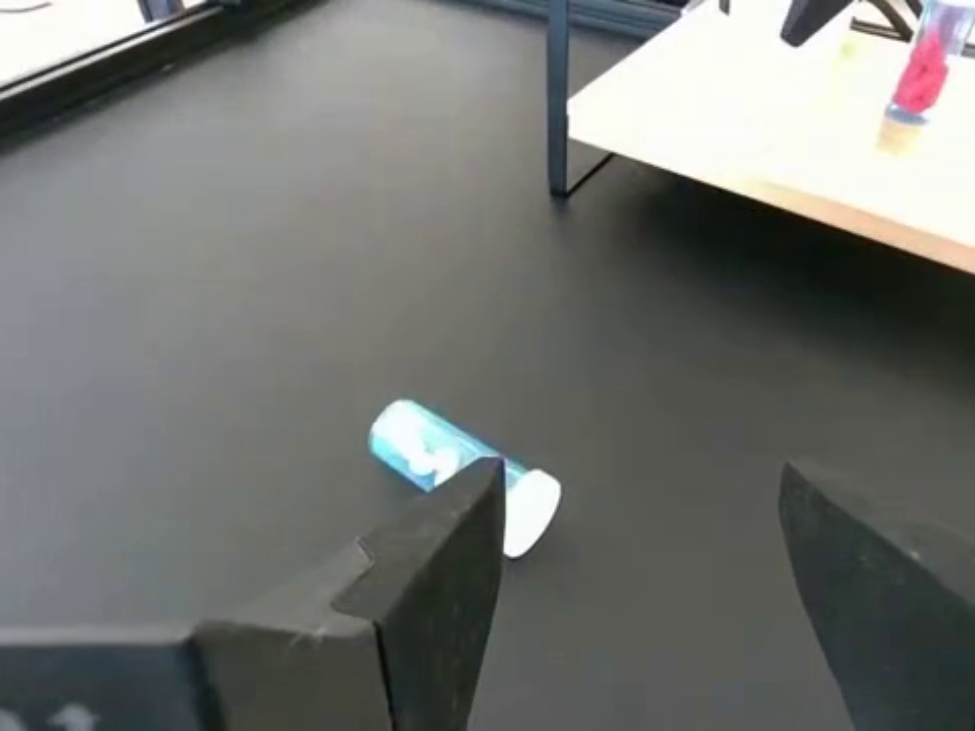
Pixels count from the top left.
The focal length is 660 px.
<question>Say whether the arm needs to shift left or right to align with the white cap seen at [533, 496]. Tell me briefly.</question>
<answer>The lateral correction needed for the white cap seen at [533, 496] is to the left.</answer>
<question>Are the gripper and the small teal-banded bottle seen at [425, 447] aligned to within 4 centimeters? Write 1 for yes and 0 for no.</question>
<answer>0</answer>
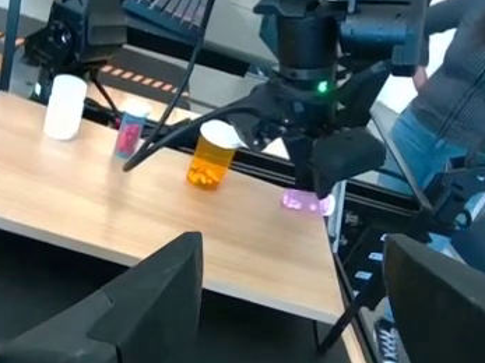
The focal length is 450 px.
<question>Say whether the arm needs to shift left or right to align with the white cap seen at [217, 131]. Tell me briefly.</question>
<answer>The lateral correction needed for the white cap seen at [217, 131] is to the left.</answer>
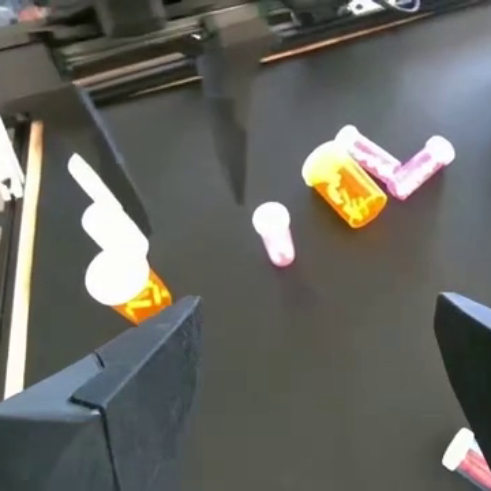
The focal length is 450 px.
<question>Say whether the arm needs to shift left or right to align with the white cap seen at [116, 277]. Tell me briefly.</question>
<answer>The lateral correction needed for the white cap seen at [116, 277] is to the left.</answer>
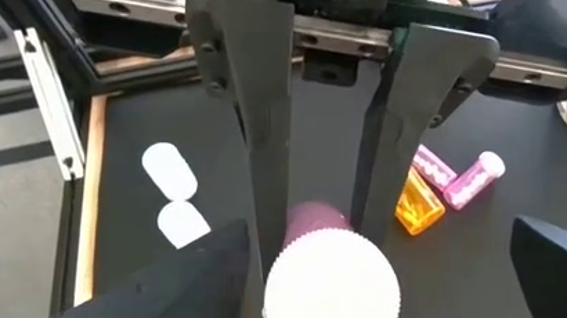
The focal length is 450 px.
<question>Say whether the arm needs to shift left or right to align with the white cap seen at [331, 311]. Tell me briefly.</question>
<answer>The lateral correction needed for the white cap seen at [331, 311] is to the left.</answer>
